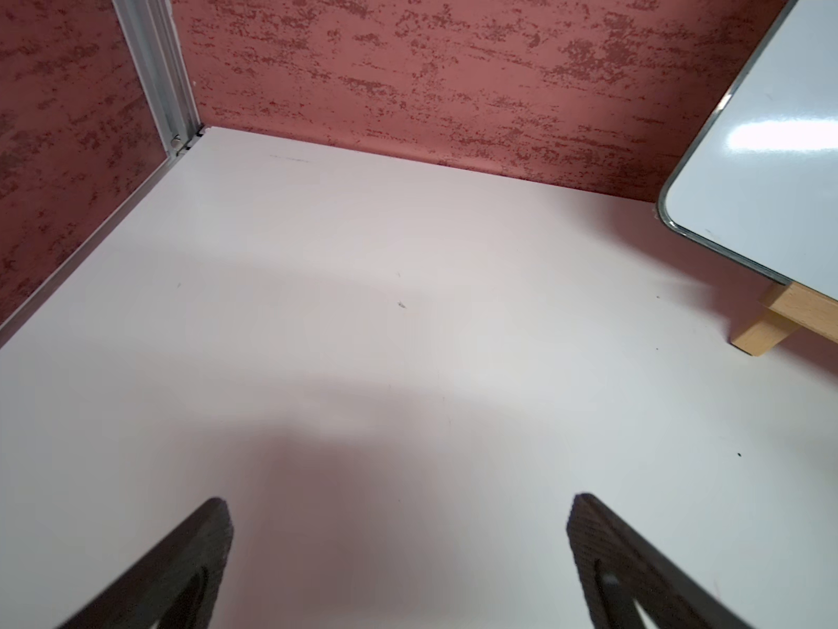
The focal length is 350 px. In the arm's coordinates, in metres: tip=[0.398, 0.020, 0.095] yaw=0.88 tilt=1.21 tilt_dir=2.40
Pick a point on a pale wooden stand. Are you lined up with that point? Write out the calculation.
Pale wooden stand: pixel (800, 306)
Going straight down, the gripper lands at: (374, 571)
Gap right in the picture ≈ 0.272 m
Gap up in the picture ≈ 0.133 m
Picture right, in the arm's axes = (cos(yaw), sin(yaw)) = (cos(0.88), sin(0.88)) = (0.637, 0.771)
Picture up, in the arm's axes = (-sin(yaw), cos(yaw)) = (-0.771, 0.637)
Move = gap right × picture right + gap up × picture up = 0.272 × (0.637, 0.771) + 0.133 × (-0.771, 0.637) = (0.071, 0.294) m
Target = tip + move = (0.398, 0.020) + (0.071, 0.294) = (0.469, 0.314) m
Length of the move = √(0.071² + 0.294²) = 0.302 m
Lined up (within 0.02 m)? 0.302 ≥ 0.02, so no
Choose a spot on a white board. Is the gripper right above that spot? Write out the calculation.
White board: pixel (786, 188)
Going straight down, the gripper lands at: (374, 571)
Gap right in the picture ≈ 0.256 m
Gap up in the picture ≈ 0.187 m
Picture right, in the arm's axes = (cos(yaw), sin(yaw)) = (cos(0.88), sin(0.88)) = (0.637, 0.771)
Picture up, in the arm's axes = (-sin(yaw), cos(yaw)) = (-0.771, 0.637)
Move = gap right × picture right + gap up × picture up = 0.256 × (0.637, 0.771) + 0.187 × (-0.771, 0.637) = (0.019, 0.316) m
Target = tip + move = (0.398, 0.020) + (0.019, 0.316) = (0.417, 0.336) m
Length of the move = √(0.019² + 0.316²) = 0.317 m
Lined up (within 0.02 m)? 0.317 ≥ 0.02, so no
